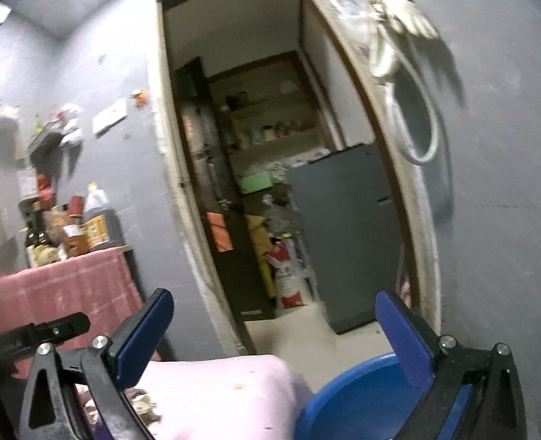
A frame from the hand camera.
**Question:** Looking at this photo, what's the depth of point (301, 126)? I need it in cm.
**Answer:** 190.4

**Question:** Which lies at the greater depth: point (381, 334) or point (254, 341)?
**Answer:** point (254, 341)

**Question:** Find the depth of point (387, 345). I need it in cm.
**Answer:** 83.0

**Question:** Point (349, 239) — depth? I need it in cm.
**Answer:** 101.9

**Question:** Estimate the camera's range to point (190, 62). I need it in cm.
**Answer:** 148.1

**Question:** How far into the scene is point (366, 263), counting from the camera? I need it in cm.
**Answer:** 102.0

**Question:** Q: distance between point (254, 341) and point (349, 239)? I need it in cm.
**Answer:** 81.5

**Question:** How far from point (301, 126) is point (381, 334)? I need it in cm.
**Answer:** 169.1

